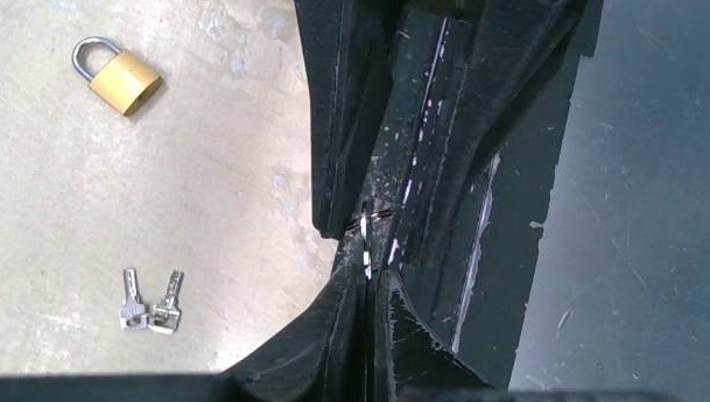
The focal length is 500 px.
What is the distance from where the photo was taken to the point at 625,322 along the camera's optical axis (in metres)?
0.38

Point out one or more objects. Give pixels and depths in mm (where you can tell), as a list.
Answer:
- key (366, 245)
- brass padlock (119, 77): 350 mm

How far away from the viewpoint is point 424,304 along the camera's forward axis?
1.200 feet

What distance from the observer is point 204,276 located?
0.36 meters

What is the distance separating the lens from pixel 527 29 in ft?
0.32

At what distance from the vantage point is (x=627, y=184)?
15.29 inches

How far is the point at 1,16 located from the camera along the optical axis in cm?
36.0

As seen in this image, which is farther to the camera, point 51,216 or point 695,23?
point 695,23

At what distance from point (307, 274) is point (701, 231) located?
324 millimetres

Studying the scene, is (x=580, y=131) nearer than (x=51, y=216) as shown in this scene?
No

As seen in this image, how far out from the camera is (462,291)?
1.206ft

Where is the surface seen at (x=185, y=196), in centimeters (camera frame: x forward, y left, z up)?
(36.2, 11.8, 0.3)

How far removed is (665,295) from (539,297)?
11.0 cm

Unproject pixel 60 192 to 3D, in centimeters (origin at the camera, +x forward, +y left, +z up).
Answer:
(35.4, 19.8, 0.6)

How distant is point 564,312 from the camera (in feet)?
1.23

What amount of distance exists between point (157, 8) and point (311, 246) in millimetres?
204

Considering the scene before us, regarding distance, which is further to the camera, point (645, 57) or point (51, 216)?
point (645, 57)

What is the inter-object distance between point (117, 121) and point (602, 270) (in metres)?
0.38
